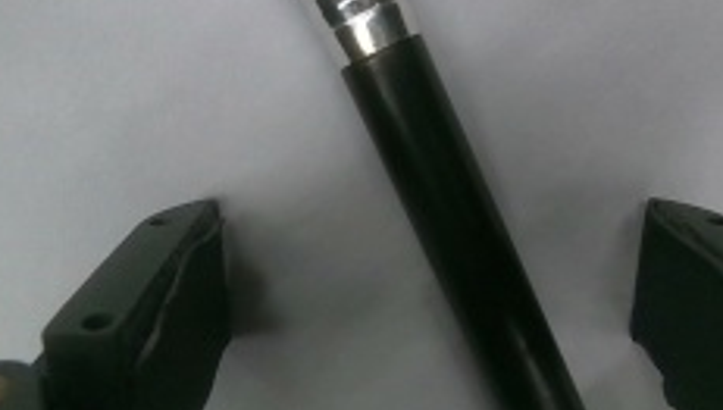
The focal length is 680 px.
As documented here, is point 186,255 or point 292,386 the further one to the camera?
point 292,386

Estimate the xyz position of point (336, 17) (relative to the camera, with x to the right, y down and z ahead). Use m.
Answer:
(-0.003, -0.025, 0.089)

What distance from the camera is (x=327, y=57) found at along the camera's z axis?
0.318 ft

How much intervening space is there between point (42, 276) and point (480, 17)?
0.076 m

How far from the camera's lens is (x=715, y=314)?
7.3cm

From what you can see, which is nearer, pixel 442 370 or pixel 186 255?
pixel 186 255

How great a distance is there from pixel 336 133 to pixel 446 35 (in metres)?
0.021

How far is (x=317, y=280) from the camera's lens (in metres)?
0.104

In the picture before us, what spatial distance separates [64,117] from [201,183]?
0.072 feet

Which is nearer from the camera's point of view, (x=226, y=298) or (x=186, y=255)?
(x=186, y=255)

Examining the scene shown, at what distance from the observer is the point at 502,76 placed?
3.83 inches

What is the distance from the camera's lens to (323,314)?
10.5 cm

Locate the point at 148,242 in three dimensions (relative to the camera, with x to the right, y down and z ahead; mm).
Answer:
(-24, 4, 78)

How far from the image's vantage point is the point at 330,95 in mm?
98

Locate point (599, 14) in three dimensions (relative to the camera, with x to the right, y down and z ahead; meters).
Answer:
(0.034, -0.027, 0.095)

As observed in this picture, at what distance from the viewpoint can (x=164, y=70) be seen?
3.84 inches

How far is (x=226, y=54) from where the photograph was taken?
97 mm

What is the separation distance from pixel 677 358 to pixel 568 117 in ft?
0.120

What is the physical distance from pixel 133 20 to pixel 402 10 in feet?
0.126

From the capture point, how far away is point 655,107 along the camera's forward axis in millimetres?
98
